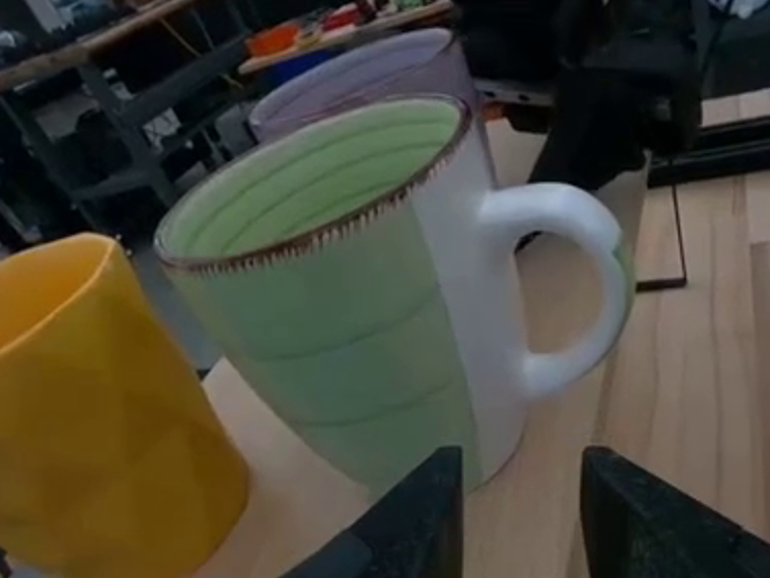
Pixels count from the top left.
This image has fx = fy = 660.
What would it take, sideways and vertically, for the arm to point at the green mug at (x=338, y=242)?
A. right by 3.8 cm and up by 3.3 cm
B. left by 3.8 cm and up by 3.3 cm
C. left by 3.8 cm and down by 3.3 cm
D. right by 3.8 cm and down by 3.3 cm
B.
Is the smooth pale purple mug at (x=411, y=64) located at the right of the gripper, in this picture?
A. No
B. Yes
A.
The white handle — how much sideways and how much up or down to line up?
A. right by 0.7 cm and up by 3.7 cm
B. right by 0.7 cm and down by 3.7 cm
A.
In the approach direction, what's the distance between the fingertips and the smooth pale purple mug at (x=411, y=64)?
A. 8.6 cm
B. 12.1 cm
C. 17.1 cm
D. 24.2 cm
D.
